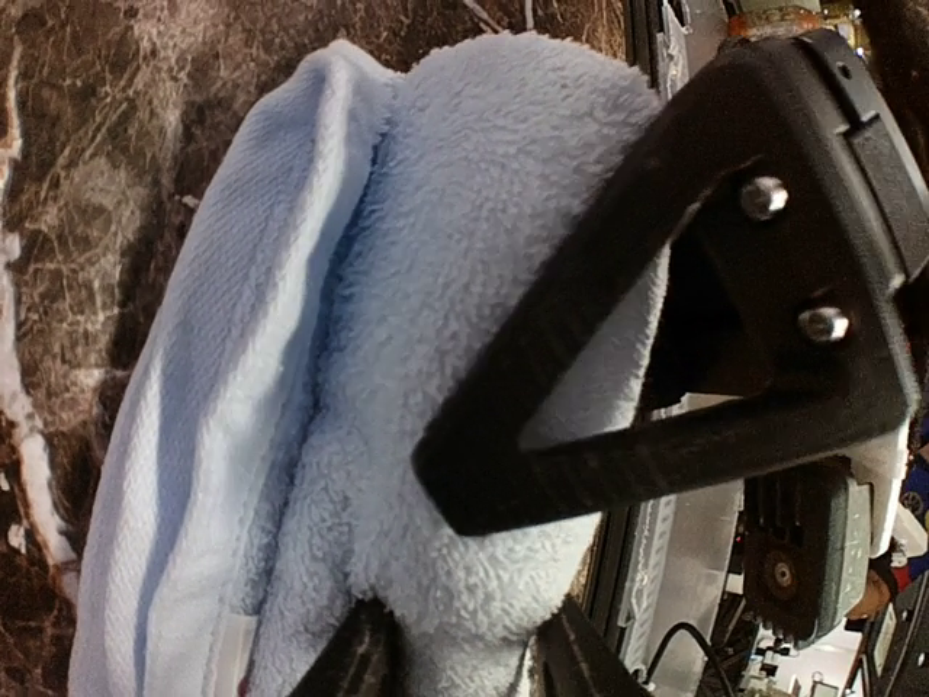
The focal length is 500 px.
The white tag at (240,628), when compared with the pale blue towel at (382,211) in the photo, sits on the left.
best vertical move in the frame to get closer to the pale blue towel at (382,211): up
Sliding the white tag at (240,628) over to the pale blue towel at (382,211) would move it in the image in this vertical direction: up.
